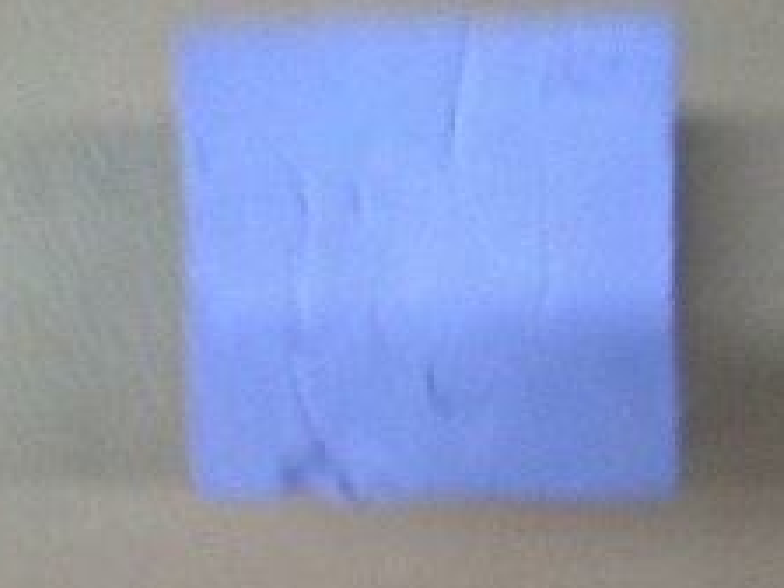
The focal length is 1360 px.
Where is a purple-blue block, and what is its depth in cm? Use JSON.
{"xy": [432, 197], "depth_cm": 16.6}
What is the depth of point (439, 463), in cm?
17.0
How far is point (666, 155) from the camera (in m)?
0.166
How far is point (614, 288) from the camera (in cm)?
16.7
